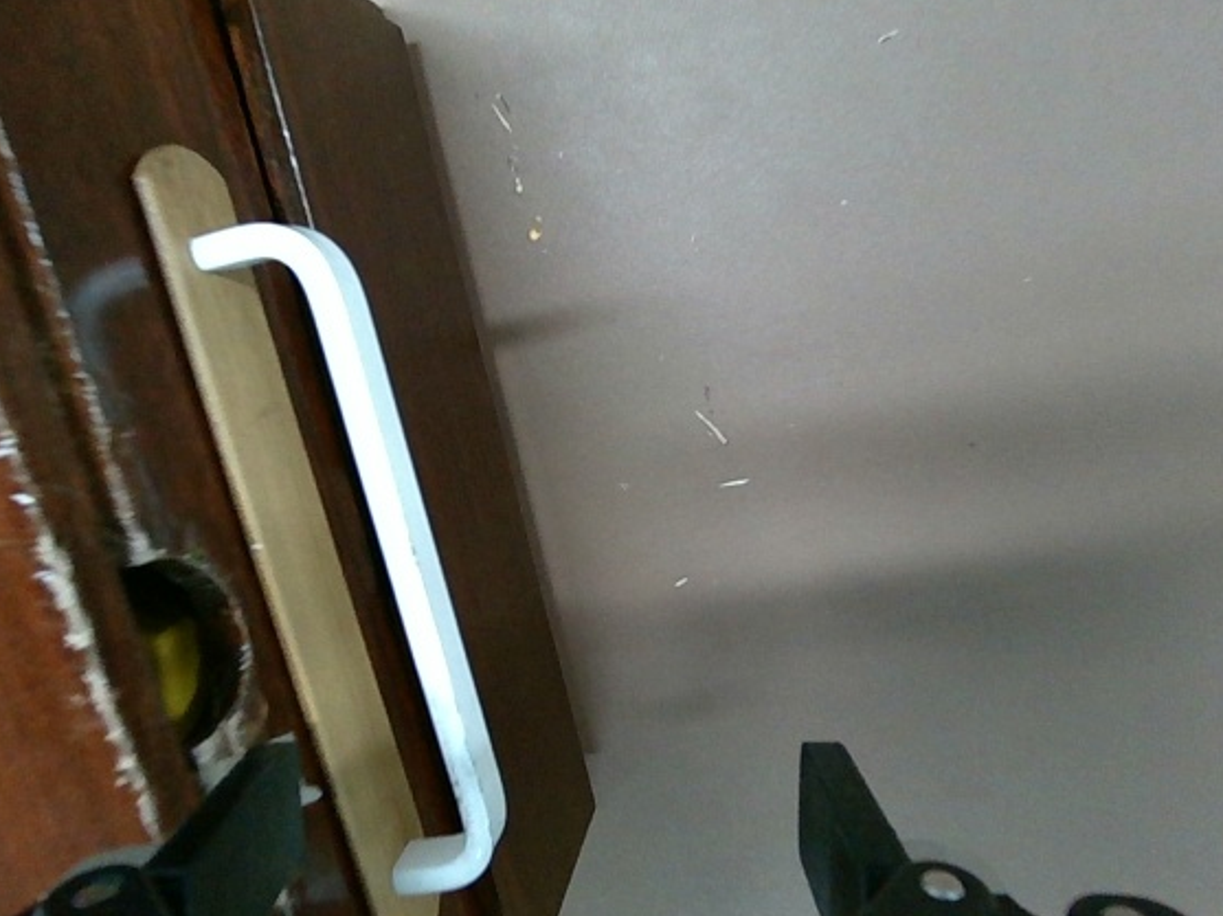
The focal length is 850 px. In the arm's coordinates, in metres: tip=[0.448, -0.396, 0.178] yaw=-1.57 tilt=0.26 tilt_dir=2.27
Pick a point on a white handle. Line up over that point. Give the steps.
White handle: at (449, 862)
Spot straight below the gripper: (670, 481)
Error right in the picture ~ -0.033 m
Error up in the picture ~ -0.046 m
Picture right, in the arm's axes = (cos(yaw), sin(yaw)) = (cos(-1.57), sin(-1.57)) = (0.001, -1.000)
Picture up, in the arm's axes = (-sin(yaw), cos(yaw)) = (1.000, 0.001)
Move = error right * picture right + error up * picture up = -0.033 * (0.001, -1.000) + (-0.046) * (1.000, 0.001) = (-0.046, 0.033) m
Target = tip + move = (0.448, -0.396) + (-0.046, 0.033) = (0.402, -0.363) m
Distance to move = sqrt((-0.046)**2 + 0.033**2) = 0.057 m
Lined up before moving (within 0.02 m)? 0.057 >= 0.02, so no
